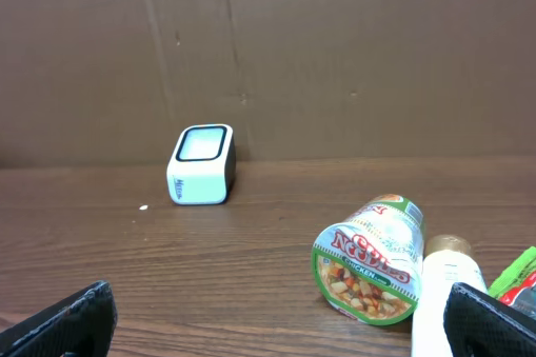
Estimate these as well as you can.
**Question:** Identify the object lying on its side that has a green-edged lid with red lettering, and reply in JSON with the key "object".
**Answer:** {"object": "noodle cup"}

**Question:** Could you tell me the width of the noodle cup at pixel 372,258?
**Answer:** About 94 mm across.

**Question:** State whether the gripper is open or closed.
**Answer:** Wide open

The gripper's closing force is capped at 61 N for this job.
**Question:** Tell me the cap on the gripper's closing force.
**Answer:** The closing force is capped at 61 N.

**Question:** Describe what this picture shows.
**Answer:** Between two dark gripper fingers, a brown wood-grain table holds a small white device with a dark-edged square top, a tipped-over cup with a food picture on its lid, a white bottle-like container with a gold-brown cap and part of a green and red packet.

